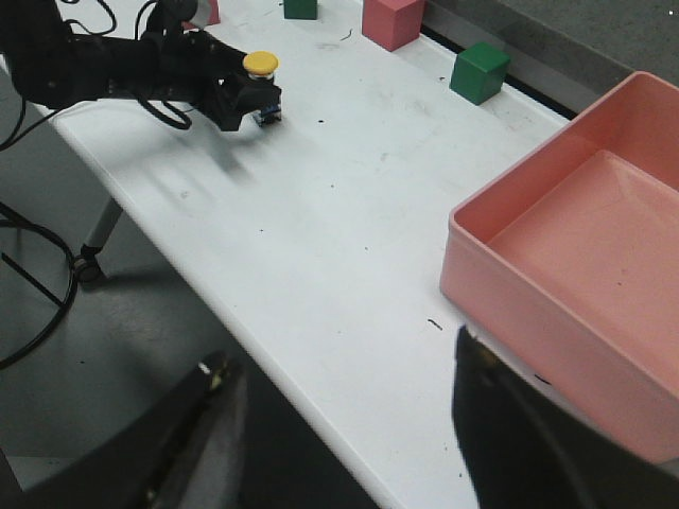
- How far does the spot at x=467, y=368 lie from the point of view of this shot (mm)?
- Approx. 101 mm
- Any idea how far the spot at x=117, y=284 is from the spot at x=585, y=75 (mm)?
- Approx. 1157 mm
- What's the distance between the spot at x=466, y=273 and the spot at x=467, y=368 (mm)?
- Approx. 345 mm
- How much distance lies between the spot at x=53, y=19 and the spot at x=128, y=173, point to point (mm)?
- Approx. 182 mm
